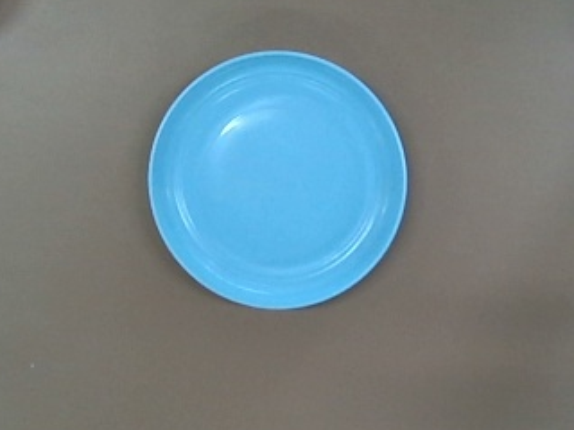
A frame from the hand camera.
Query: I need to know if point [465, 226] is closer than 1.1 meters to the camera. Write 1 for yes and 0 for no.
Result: 1
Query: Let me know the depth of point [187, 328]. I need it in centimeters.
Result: I'd estimate 57.6 centimeters.
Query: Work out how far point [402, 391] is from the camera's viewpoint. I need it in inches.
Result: Maybe 22.7 inches.
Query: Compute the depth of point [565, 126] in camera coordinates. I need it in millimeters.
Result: Somewhere near 550 millimeters.
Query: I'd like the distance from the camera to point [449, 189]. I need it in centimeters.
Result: 55.8 centimeters or so.
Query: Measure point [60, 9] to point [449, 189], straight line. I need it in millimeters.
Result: I'd say 337 millimeters.
